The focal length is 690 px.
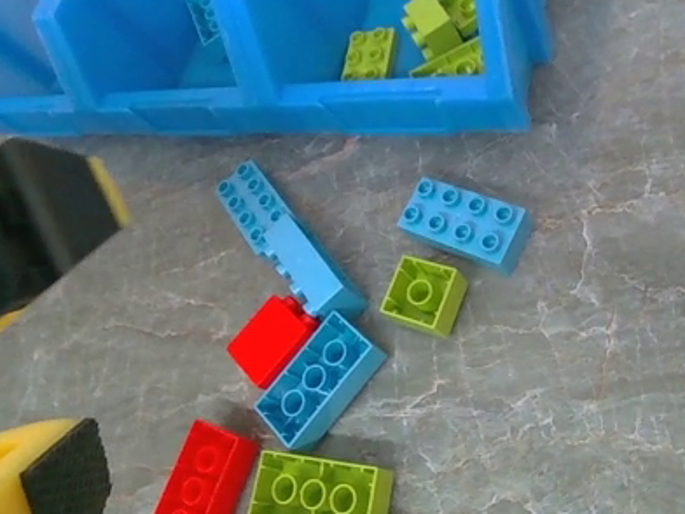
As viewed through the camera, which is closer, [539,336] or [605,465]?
[605,465]

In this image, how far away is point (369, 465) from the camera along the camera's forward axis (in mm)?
344

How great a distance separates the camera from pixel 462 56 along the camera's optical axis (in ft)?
1.30

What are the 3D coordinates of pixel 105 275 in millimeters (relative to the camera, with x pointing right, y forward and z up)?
(-162, 486, -12)

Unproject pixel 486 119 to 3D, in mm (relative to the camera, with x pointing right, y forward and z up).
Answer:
(74, 343, 71)

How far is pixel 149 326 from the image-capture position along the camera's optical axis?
1.471 feet

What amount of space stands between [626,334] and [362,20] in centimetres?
27.8

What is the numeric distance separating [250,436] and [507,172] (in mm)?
200

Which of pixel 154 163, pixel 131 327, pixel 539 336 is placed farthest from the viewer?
pixel 154 163

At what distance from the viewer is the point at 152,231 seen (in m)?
0.48

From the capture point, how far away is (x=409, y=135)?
16.12 inches

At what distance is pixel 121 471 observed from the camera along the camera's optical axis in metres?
0.41

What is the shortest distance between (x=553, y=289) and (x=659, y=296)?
5.0cm

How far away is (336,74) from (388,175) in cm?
8.6

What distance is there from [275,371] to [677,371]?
19.1 cm

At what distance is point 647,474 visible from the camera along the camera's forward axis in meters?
0.28

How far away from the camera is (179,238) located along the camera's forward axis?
46.7 centimetres

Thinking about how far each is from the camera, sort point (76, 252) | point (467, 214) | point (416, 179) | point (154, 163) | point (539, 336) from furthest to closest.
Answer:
point (154, 163)
point (416, 179)
point (467, 214)
point (539, 336)
point (76, 252)

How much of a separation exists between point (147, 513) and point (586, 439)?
240 millimetres

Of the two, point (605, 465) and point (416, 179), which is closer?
point (605, 465)

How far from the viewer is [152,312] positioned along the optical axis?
45.1 centimetres

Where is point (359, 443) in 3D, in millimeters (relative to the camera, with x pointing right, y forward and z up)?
(9, 351, -92)
